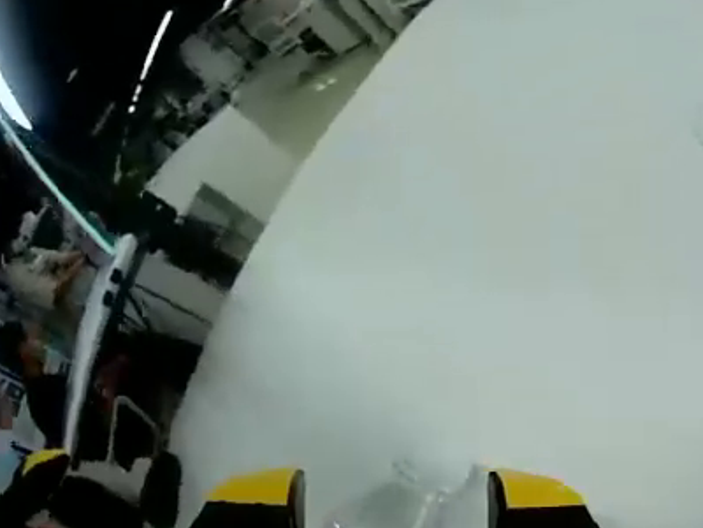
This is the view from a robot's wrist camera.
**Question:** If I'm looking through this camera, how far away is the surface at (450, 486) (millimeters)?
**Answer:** Somewhere near 159 millimeters.

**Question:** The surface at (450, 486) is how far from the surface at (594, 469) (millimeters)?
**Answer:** I'd say 74 millimeters.

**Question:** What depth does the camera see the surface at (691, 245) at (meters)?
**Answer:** Looks like 0.129 meters.

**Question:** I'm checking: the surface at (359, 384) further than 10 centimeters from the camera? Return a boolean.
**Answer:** true

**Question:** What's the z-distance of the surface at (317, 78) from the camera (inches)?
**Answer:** I'd say 152.0 inches.

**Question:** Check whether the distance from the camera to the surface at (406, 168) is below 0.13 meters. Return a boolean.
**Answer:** false

